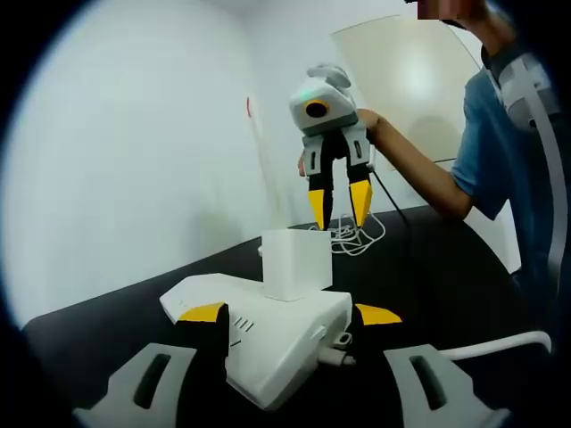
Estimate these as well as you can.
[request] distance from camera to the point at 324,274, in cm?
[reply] The depth of the point at 324,274 is 15.8 centimeters.
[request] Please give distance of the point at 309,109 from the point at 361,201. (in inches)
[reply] The point at 309,109 and the point at 361,201 are 4.6 inches apart.
